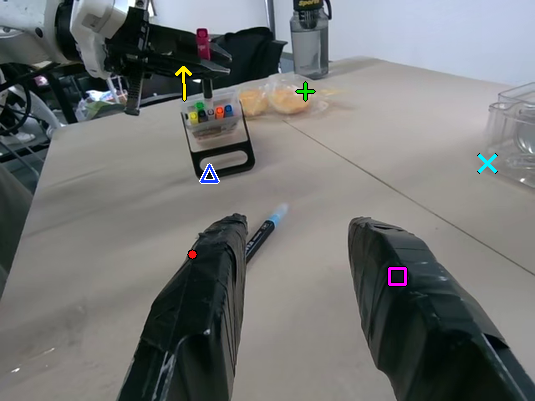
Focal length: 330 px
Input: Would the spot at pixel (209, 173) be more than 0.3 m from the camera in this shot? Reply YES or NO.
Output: YES
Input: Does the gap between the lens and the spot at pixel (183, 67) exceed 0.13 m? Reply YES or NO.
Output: YES
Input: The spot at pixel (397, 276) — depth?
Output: The depth is 0.064 m.
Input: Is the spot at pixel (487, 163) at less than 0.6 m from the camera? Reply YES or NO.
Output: YES
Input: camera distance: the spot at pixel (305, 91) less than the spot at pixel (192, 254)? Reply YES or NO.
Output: NO
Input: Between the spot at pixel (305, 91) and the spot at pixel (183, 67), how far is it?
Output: approx 0.277 m
